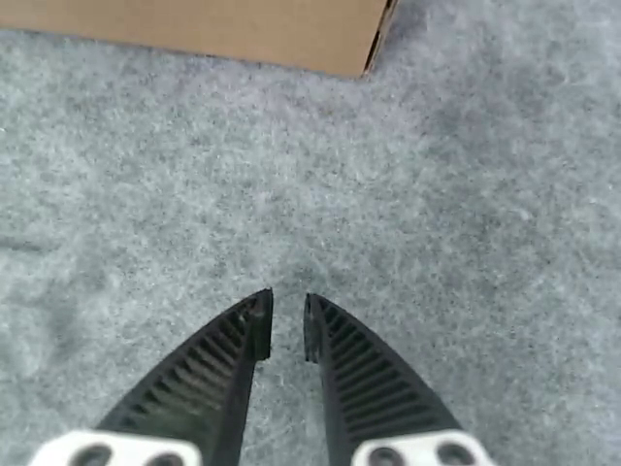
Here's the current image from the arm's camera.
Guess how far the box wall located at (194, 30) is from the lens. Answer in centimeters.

14.2 centimeters

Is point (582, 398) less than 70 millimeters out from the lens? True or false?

false

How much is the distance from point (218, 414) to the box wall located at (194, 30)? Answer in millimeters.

118 millimeters

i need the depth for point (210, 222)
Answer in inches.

5.8 inches

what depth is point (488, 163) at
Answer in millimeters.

152 millimeters

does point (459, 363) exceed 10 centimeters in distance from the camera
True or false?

true

